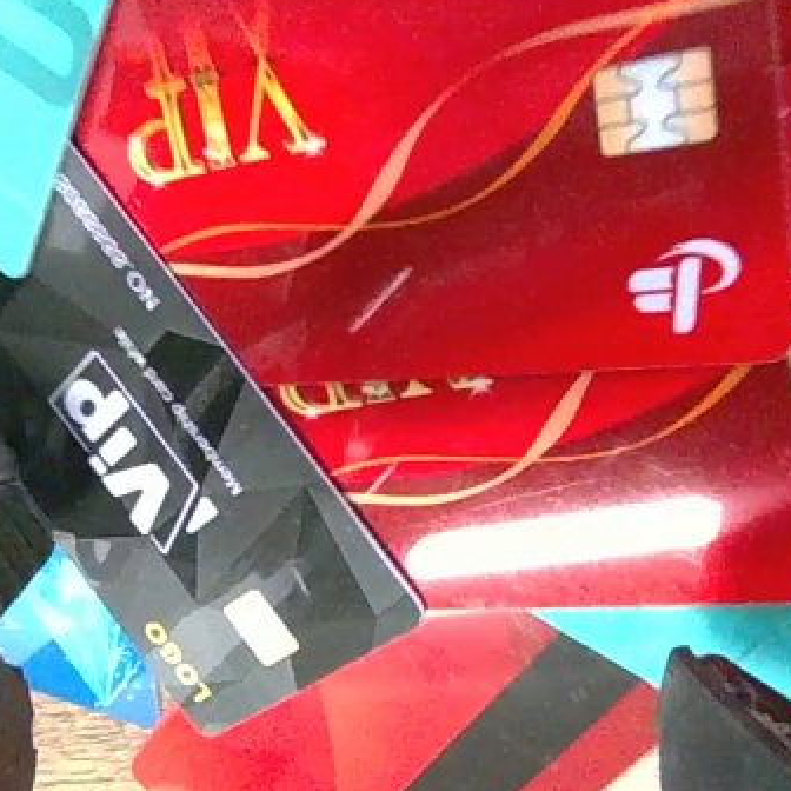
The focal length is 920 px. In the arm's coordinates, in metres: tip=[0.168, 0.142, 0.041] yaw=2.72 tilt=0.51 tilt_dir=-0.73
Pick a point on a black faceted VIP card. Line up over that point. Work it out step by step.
Black faceted VIP card: at (222, 547)
Spot straight below the gripper: (449, 591)
Error right in the image ≈ -0.036 m
Error up in the image ≈ -0.002 m
Image right, in the arm's axes = (cos(yaw), sin(yaw)) = (cos(2.72), sin(2.72)) = (-0.912, 0.409)
Image up, in the arm's axes = (-sin(yaw), cos(yaw)) = (-0.409, -0.912)
Move = error right · image right + error up · image up = -0.036 · (-0.912, 0.409) + (-0.002) · (-0.409, -0.912) = (0.034, -0.013) m
Target = tip + move = (0.168, 0.142) + (0.034, -0.013) = (0.202, 0.129) m
Length of the move = √(0.034² + (-0.013)²) = 0.036 m
Lined up already (within 0.02 m)? 0.036 ≥ 0.02, so no
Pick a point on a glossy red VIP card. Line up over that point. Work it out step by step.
Glossy red VIP card: at (436, 123)
Spot straight below the gripper: (449, 591)
Error right in the image ≈ -0.003 m
Error up in the image ≈ 0.059 m
Image right, in the arm's axes = (cos(yaw), sin(yaw)) = (cos(2.72), sin(2.72)) = (-0.912, 0.409)
Image up, in the arm's axes = (-sin(yaw), cos(yaw)) = (-0.409, -0.912)
Move = error right · image right + error up · image up = -0.003 · (-0.912, 0.409) + 0.059 · (-0.409, -0.912) = (-0.021, -0.055) m
Target = tip + move = (0.168, 0.142) + (-0.021, -0.055) = (0.147, 0.087) m
Length of the move = √((-0.021)² + (-0.055)²) = 0.059 m
Lined up already (within 0.02 m)? 0.059 ≥ 0.02, so no
